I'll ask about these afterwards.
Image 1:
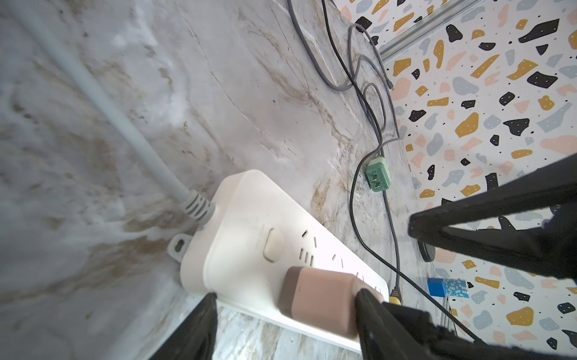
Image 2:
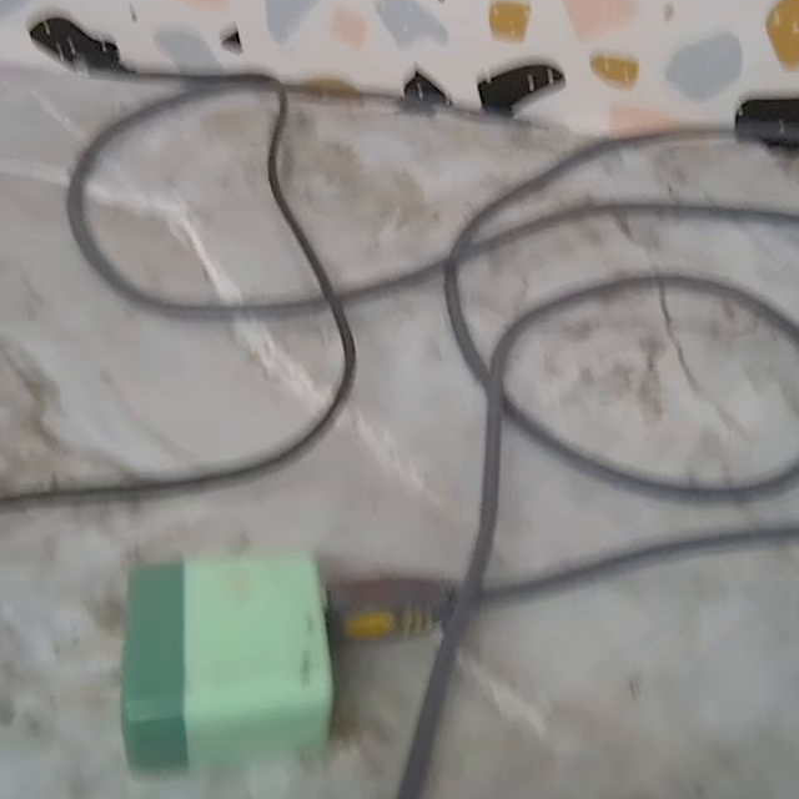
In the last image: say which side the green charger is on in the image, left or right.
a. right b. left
b
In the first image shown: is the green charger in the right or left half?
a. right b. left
a
